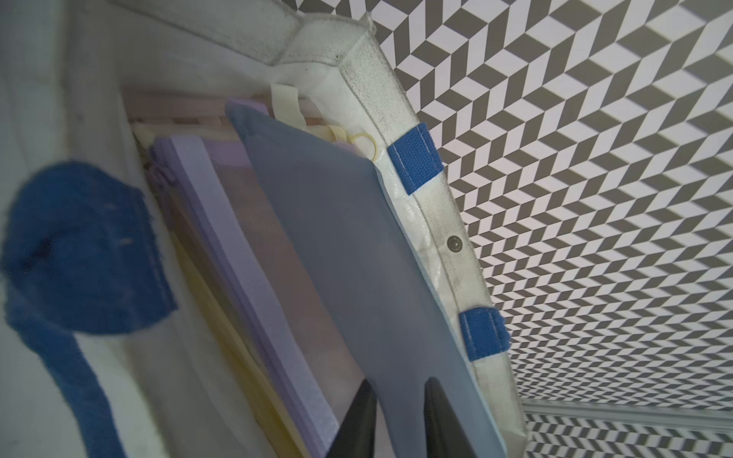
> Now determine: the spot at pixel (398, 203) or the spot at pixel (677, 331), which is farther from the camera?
spot at pixel (677, 331)
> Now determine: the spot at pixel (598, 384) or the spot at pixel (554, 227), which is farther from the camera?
spot at pixel (598, 384)
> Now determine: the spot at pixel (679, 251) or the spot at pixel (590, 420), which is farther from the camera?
spot at pixel (590, 420)
